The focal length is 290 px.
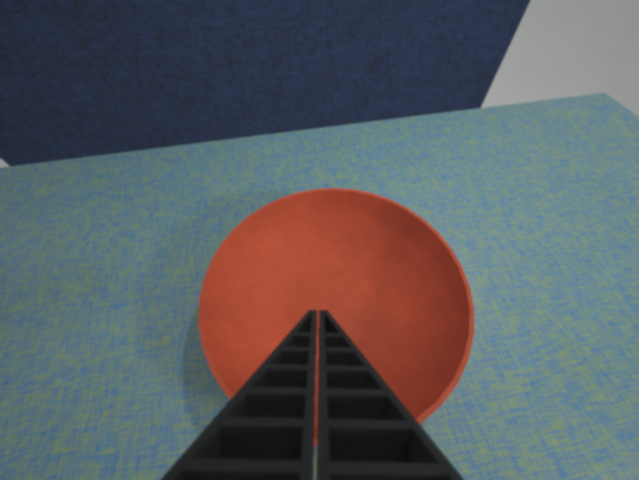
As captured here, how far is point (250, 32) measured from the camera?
504mm

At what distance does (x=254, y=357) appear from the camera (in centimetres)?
20.9

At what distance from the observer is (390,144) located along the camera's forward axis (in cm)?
37.3

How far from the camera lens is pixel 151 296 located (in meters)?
0.26

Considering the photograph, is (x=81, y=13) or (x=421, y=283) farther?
(x=81, y=13)

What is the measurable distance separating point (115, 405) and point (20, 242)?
216 millimetres

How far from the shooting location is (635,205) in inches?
12.03

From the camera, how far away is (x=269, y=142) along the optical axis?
381 millimetres

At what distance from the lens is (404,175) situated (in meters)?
0.34

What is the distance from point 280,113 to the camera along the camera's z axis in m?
0.64

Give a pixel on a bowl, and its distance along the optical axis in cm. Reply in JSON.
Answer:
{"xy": [348, 277], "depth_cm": 26.0}

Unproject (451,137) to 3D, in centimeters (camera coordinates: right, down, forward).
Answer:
(17.4, -13.5, 37.8)

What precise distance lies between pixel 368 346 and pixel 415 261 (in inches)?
3.18

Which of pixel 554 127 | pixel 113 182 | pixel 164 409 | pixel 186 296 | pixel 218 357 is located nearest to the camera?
pixel 218 357

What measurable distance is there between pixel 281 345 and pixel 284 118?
0.64 metres

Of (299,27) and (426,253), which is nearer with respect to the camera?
(426,253)

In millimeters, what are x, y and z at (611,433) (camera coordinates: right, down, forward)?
(197, 130, 194)

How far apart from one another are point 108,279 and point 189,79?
445mm
